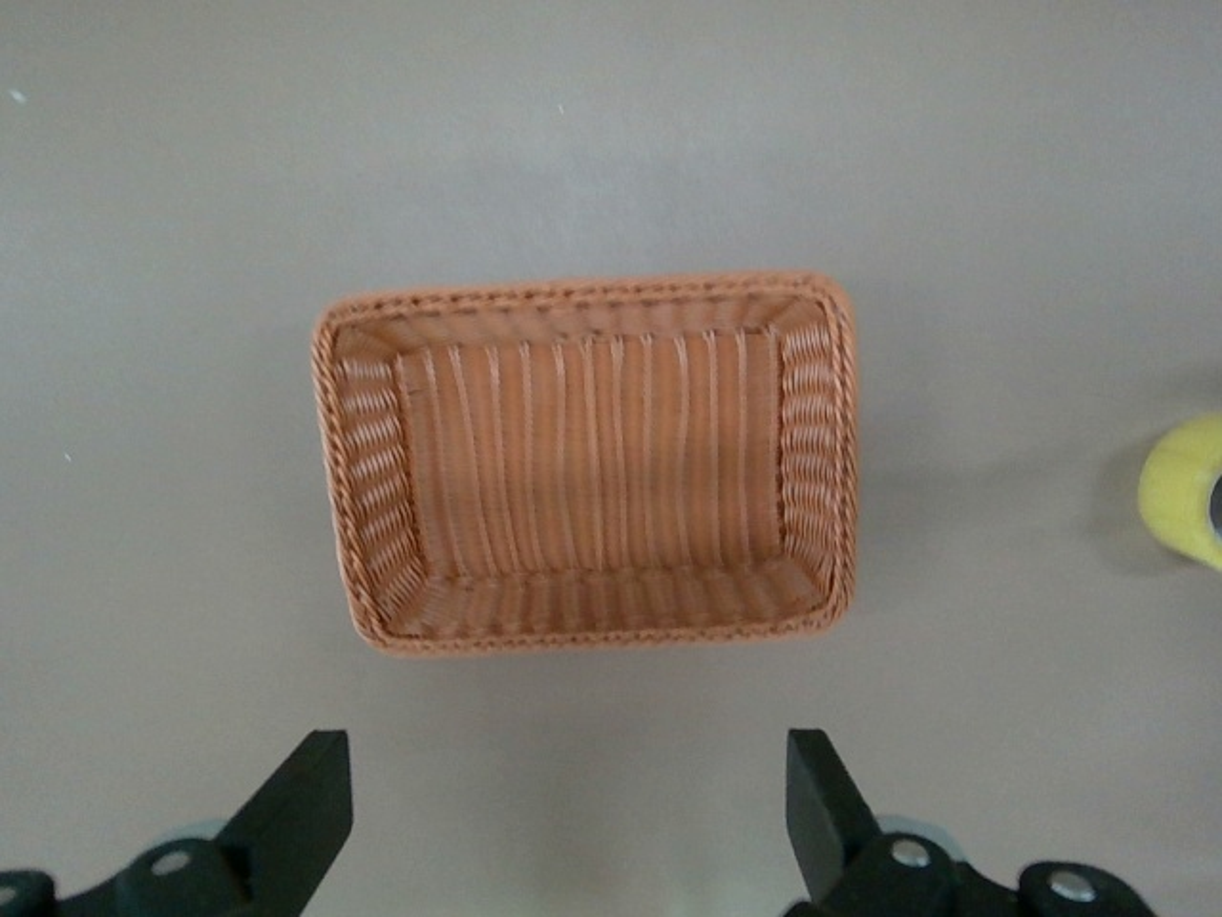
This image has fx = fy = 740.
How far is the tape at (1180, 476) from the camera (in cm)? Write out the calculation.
Actual size ≈ 9.3 cm
Edge pixels: (1179, 426), (1179, 553)
Size in the image = 553 - 426 = 127 px
Distance = focal length × actual size / size in the image = 740 × 9.3 / 127 = 54.2 cm
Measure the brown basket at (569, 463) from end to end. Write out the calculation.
Actual size ≈ 34.0 cm
Edge pixels: (328, 476), (855, 450)
Size in the image = √((855 - 328)² + (476 - 450)²) = 528 px
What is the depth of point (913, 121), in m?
0.497
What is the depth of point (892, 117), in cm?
49.7
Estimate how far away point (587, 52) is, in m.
0.487
